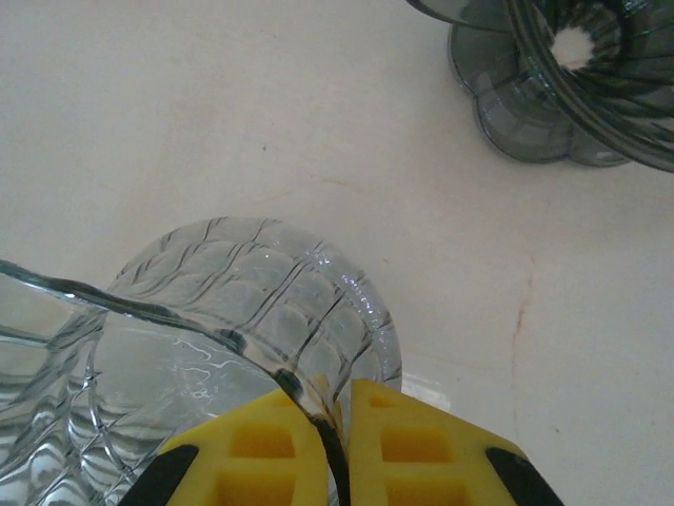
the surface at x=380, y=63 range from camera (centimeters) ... 17.1
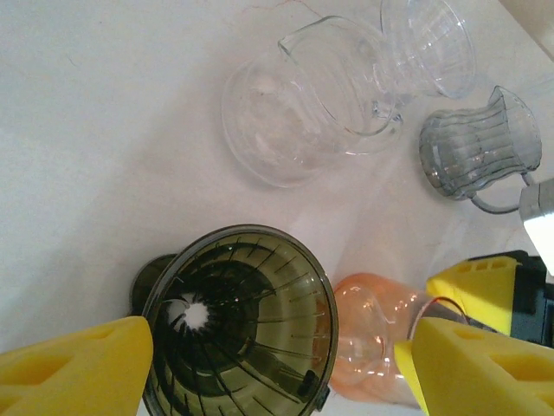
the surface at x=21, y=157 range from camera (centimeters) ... 19.0
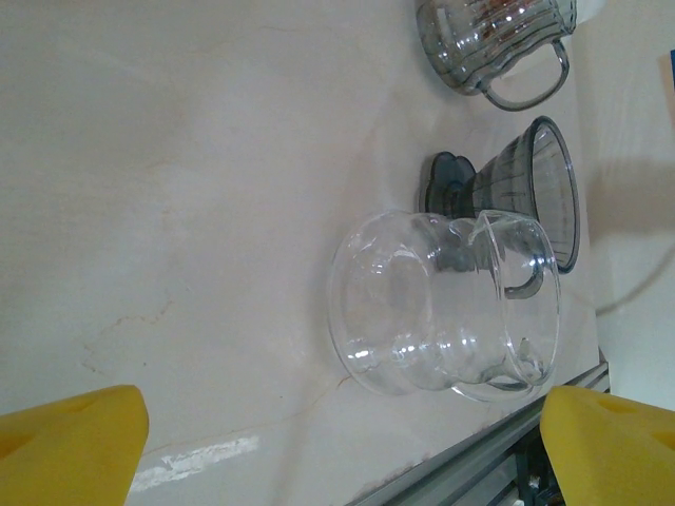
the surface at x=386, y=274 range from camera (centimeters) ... 26.5
